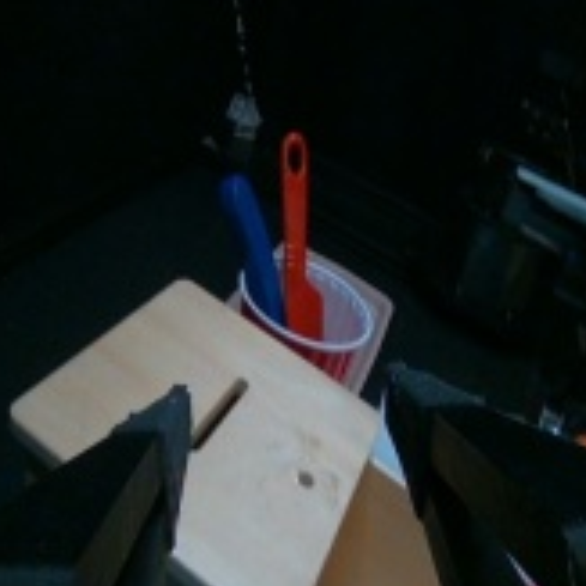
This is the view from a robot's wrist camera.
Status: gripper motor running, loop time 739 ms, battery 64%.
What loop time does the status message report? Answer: 739 ms
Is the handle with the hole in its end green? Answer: No, that handle is red.
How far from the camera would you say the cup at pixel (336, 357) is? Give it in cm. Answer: 43.4cm
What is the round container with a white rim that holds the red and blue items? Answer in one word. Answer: Cup
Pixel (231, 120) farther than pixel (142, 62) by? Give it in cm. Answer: 23.7cm
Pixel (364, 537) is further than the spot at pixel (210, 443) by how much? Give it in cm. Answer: 5.0cm
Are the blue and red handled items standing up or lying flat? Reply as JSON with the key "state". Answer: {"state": "standing up"}
